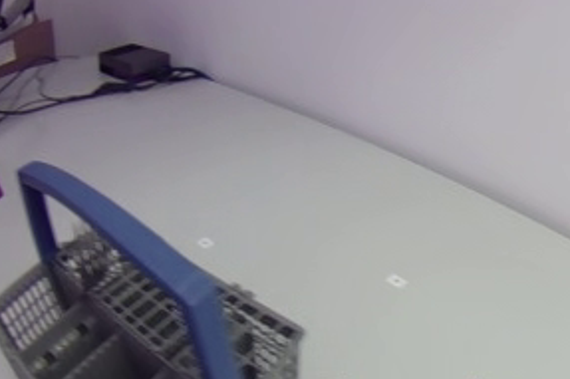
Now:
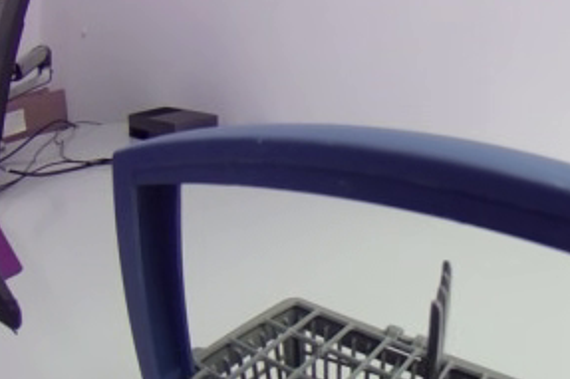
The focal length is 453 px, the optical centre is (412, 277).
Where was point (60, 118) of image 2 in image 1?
[44, 52]
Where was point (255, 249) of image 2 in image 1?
[162, 174]
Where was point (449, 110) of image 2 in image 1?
[337, 56]
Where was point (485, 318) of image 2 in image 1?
[301, 231]
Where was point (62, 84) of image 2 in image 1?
[50, 15]
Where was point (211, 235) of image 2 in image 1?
[136, 163]
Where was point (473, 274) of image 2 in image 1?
[313, 197]
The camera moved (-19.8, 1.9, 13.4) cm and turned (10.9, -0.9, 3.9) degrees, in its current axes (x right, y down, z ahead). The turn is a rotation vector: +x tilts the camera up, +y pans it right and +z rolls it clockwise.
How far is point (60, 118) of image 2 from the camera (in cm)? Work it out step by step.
Same point in image 1: (44, 52)
Lens distortion: too large to triangulate
Depth by eye ≈ 147.0 cm
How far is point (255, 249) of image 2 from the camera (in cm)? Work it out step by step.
Same point in image 1: (162, 174)
Lens distortion: too large to triangulate
Depth by eye ≈ 48.8 cm
